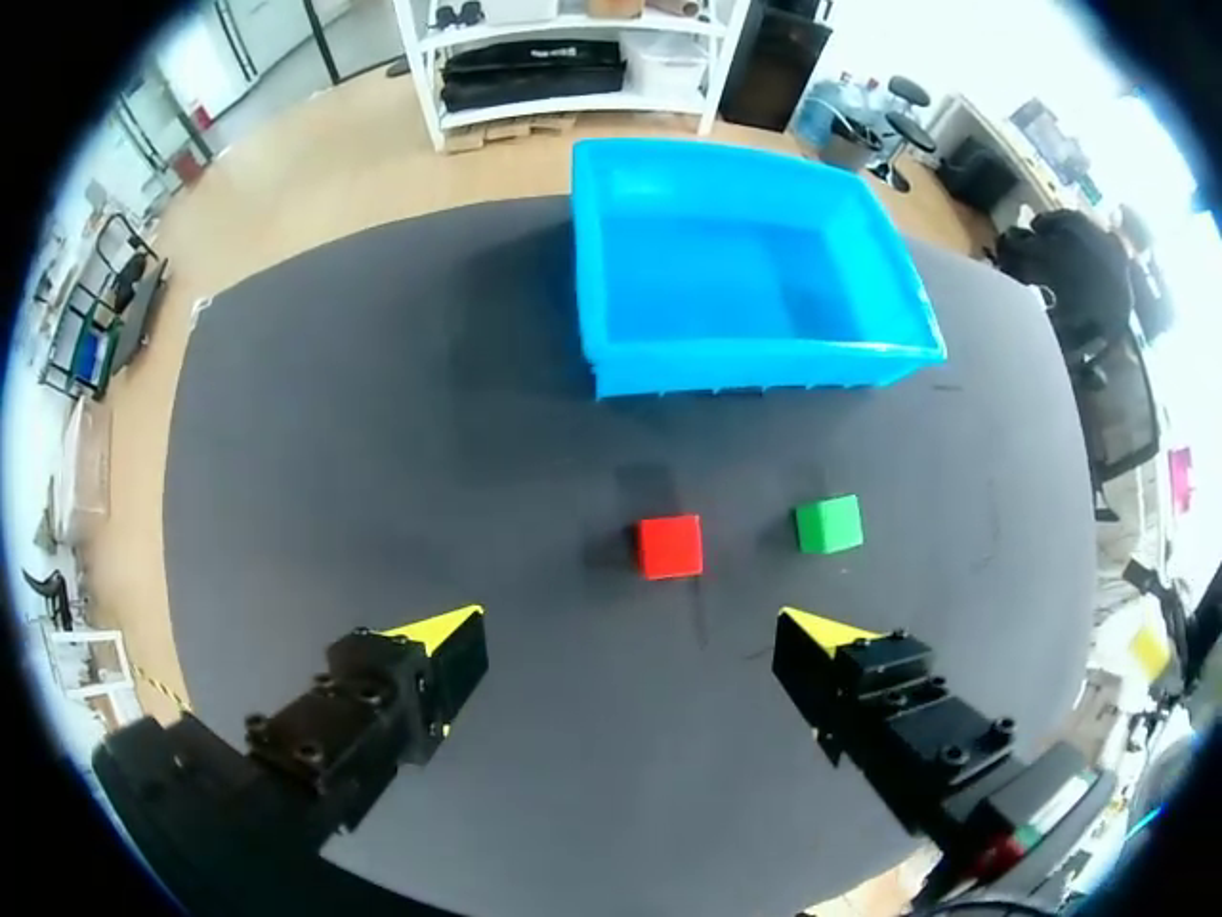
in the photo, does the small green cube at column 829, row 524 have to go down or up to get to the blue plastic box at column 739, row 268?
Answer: Up
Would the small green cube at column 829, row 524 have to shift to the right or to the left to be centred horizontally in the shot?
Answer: Left
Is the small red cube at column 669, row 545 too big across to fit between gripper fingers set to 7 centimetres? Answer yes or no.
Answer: No
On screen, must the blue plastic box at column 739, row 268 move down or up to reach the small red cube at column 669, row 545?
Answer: Down
